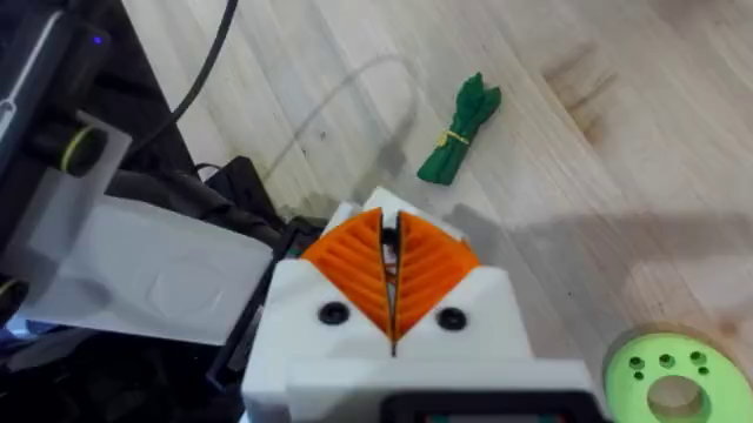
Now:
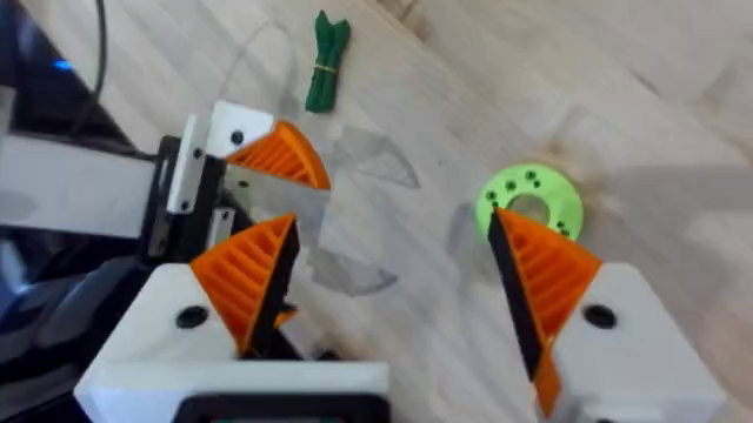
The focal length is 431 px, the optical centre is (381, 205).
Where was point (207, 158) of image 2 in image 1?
hidden
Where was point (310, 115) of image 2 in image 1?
[418, 181]
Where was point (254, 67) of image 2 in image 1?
[362, 102]
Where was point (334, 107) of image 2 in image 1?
[452, 182]
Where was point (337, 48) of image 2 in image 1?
[479, 118]
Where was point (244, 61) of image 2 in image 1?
[349, 89]
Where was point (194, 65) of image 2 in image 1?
[286, 73]
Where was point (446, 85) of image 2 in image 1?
[606, 205]
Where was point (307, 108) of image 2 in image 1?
[419, 175]
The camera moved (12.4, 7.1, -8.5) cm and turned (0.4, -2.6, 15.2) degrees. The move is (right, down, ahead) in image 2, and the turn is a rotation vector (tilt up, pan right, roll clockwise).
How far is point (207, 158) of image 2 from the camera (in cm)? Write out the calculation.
In image 1: hidden, so can't triangulate
Estimated depth ≈ 31.5 cm
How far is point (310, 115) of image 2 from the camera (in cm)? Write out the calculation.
In image 1: (418, 181)
Lens distortion: small
Without the rotation = (418, 181) rotated by (-0.4, 2.6, -15.2) degrees = (430, 172)
Disparity in x = 430 − 310 = 120 px
Pixels from centre = 430 − 381 = 49 px
Depth = (focal length × move right − pixels from centre × move ahead) ÷ disparity = (431 × 12.4 − 49 × (-8.5)) ÷ 120 = (5344.4 − (-416.5)) ÷ 120 = 5760.9 ÷ 120 = 48.0 cm
